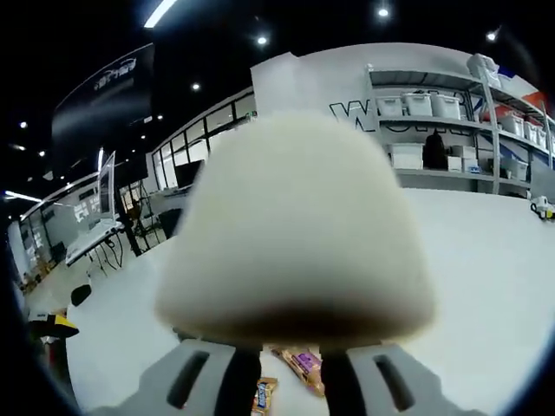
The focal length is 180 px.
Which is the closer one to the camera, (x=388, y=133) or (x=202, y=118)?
(x=388, y=133)

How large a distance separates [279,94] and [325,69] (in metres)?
0.783

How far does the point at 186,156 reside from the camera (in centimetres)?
422.8

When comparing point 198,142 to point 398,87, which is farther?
point 198,142

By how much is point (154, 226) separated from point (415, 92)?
5.194 meters

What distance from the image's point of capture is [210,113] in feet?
11.397

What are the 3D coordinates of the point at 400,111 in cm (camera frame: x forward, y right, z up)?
(135.3, 114.5, 109.3)

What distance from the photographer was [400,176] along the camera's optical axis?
1759mm

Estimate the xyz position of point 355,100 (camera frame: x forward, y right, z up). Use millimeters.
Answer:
(1933, 898, 1566)

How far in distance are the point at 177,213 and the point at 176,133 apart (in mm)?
3509

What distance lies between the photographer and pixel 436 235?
32.1cm

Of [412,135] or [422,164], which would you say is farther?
[412,135]

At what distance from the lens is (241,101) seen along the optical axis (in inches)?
120.47

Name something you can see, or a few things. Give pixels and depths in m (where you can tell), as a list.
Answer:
- orange-and-blue packet [264,394]
- purple wrapper [303,361]: 0.140 m

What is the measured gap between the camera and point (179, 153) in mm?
4314

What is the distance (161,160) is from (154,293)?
6.148 m

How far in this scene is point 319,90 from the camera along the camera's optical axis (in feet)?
6.797

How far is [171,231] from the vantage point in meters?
2.224
